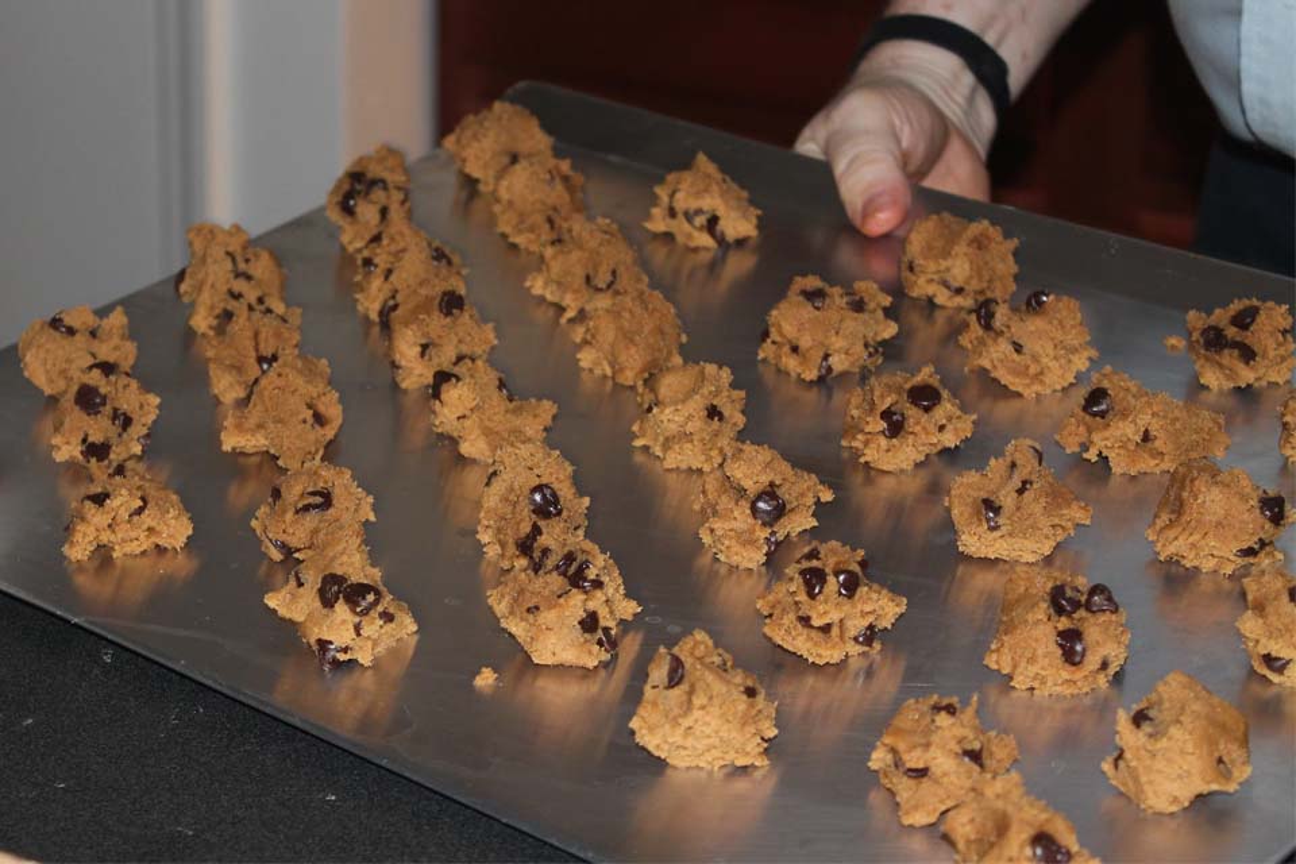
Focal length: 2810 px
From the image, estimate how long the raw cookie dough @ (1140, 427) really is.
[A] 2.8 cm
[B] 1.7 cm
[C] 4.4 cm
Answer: C
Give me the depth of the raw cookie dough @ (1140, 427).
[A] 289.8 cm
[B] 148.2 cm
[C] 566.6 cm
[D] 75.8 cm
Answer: D
